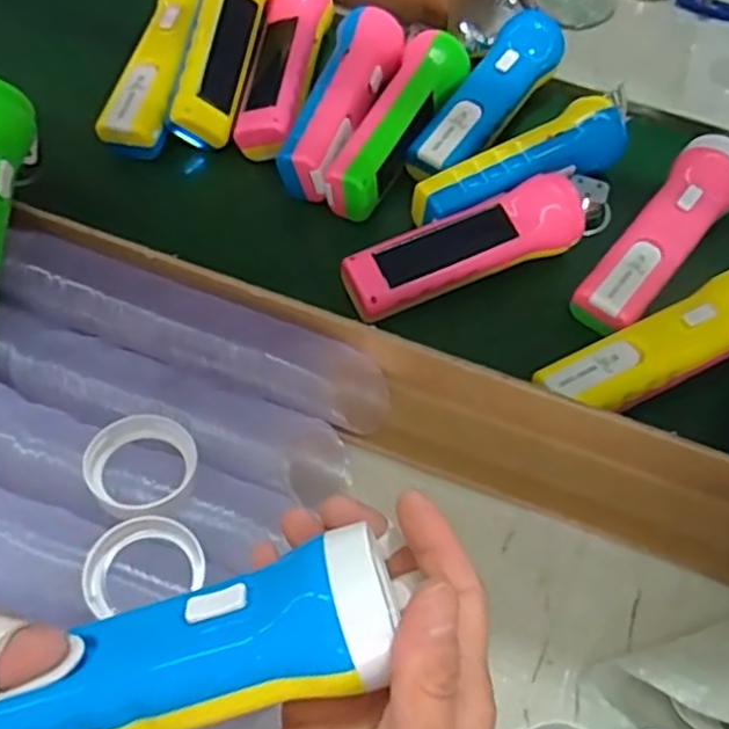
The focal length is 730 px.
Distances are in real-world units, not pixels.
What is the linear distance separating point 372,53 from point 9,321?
32.0 centimetres

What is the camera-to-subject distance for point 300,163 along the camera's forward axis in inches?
19.49

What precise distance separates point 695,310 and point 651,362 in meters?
0.047

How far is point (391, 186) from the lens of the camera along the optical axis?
0.533 meters

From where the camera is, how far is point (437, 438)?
42.7cm

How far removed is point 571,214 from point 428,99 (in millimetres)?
139

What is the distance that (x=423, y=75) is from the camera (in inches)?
21.08

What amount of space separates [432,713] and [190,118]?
43.3 centimetres

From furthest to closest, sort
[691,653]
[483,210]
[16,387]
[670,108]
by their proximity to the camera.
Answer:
1. [670,108]
2. [483,210]
3. [16,387]
4. [691,653]

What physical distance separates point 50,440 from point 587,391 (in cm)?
29.6

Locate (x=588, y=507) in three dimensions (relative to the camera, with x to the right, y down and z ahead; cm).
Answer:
(13.0, 8.3, 41.6)

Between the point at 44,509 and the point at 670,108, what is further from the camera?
the point at 670,108

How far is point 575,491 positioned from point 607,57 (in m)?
0.398

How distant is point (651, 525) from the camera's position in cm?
40.4

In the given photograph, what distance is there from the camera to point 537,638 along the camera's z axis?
37.3cm

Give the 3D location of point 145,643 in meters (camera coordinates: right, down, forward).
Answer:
(-0.071, 0.091, 0.233)

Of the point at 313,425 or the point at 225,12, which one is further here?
the point at 225,12

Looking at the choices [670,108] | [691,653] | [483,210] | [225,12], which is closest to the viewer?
[691,653]

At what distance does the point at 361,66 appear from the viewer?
1.777ft

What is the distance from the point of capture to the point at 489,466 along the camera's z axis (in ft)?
1.402

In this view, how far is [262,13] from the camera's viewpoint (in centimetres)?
55.9

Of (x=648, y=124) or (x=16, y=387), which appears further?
(x=648, y=124)

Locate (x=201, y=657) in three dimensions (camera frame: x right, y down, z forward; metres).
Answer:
(-0.052, 0.093, 0.228)
